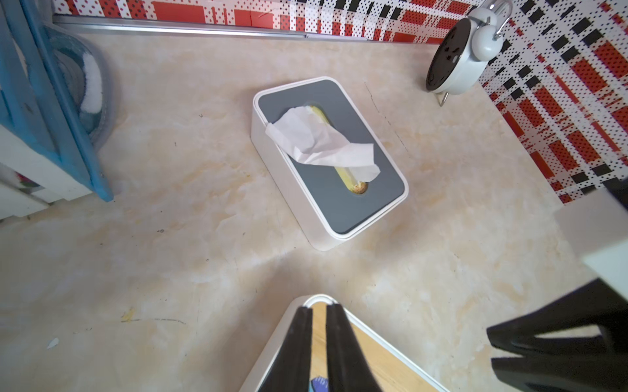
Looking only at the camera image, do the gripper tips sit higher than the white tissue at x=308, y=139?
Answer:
no
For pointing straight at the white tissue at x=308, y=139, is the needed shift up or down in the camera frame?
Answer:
up
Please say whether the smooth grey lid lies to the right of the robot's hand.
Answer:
yes
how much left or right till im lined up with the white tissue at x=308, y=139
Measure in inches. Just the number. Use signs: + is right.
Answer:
-0.3
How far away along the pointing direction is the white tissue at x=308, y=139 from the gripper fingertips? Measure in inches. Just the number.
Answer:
6.5
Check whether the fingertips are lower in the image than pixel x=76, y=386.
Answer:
no
